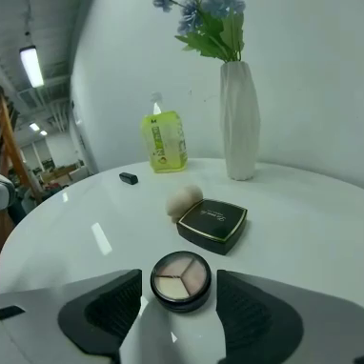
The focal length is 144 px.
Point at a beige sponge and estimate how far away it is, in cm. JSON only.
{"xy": [183, 199], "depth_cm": 19.1}
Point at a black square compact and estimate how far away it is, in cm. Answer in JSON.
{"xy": [212, 223], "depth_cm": 15.5}
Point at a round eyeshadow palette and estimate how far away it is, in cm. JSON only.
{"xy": [179, 280], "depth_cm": 10.9}
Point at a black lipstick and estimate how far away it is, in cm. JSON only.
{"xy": [129, 178], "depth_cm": 36.0}
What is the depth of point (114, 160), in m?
1.43
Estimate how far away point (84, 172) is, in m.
3.79
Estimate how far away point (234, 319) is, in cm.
6.3
